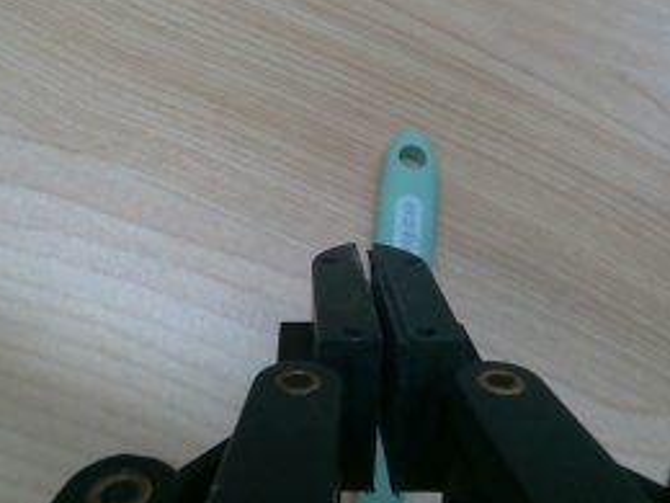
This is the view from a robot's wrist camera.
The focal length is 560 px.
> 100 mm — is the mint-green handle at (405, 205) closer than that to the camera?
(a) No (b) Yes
a
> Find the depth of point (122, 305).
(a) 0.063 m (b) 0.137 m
b
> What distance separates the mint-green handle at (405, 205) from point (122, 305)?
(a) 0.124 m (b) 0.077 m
b
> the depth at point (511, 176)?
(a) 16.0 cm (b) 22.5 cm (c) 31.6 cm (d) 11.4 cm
a
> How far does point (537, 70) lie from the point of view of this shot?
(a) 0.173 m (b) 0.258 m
a
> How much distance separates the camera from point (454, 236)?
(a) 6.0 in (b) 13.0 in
a
